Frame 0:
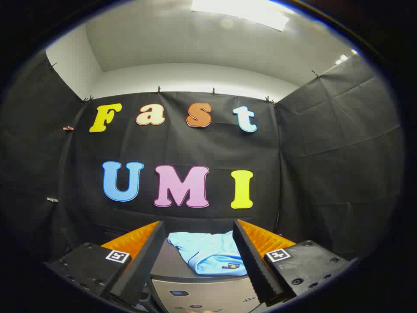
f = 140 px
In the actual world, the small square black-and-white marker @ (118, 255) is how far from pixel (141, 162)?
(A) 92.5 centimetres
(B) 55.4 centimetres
A
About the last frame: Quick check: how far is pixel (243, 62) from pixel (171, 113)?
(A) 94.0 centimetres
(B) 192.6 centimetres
B
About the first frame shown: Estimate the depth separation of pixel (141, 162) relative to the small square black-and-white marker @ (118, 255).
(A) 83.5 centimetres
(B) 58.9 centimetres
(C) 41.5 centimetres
A
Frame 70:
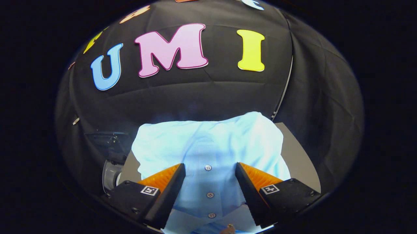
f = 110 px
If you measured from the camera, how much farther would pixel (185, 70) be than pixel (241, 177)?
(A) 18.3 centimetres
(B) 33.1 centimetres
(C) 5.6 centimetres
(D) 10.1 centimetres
B
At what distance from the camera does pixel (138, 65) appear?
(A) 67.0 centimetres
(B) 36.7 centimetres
B
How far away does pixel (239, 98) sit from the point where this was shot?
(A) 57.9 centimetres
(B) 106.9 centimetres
A
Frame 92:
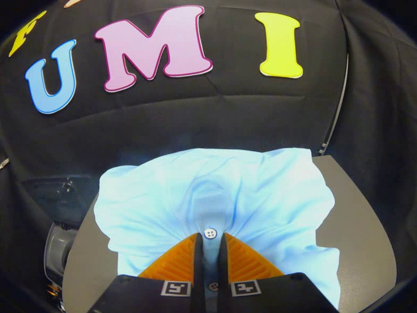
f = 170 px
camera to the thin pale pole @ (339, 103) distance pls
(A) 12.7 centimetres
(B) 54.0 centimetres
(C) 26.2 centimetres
B
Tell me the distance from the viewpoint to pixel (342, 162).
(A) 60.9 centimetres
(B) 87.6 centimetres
A
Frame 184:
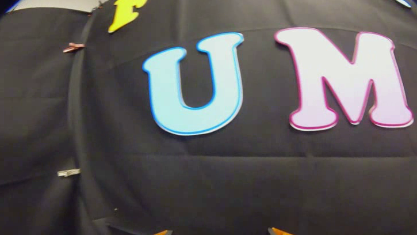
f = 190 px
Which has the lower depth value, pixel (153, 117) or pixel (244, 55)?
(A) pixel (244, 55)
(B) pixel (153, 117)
A
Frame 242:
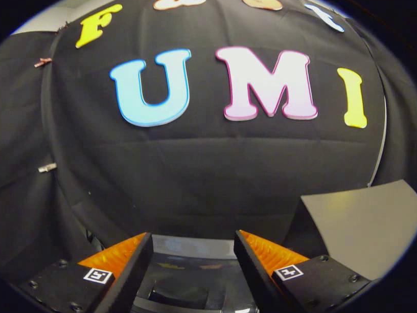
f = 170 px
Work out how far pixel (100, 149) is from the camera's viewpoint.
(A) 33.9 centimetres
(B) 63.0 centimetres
B
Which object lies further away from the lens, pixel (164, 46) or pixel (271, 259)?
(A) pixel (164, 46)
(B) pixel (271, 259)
A
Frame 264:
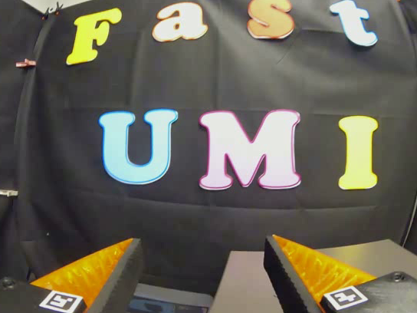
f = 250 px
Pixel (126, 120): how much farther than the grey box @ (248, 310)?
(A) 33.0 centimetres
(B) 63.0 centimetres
B
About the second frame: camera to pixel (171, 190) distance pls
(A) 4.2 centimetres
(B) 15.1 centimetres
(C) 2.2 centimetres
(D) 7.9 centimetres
D
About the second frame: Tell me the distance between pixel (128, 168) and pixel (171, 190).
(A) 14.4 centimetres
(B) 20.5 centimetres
A
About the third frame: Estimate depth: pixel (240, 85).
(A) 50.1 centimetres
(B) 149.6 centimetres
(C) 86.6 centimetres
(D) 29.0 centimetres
A
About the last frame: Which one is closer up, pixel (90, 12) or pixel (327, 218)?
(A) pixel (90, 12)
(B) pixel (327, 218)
B
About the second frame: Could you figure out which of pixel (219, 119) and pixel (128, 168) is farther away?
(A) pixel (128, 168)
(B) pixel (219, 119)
B
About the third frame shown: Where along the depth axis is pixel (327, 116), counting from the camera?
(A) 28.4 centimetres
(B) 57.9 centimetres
B
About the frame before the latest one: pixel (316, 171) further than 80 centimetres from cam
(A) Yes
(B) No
B
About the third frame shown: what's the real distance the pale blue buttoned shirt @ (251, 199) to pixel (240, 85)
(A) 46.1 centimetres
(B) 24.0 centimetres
A
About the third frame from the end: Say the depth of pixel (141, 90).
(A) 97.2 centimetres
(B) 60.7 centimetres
B
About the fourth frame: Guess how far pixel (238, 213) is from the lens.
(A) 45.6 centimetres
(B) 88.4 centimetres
A
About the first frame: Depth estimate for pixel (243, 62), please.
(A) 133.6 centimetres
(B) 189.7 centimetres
B
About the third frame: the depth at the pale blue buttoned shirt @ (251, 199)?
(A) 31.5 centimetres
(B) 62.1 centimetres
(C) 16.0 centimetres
C
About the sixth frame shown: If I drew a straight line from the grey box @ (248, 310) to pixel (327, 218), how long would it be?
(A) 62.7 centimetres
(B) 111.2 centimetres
A
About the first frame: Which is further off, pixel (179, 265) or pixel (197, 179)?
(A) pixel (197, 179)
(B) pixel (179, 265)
A
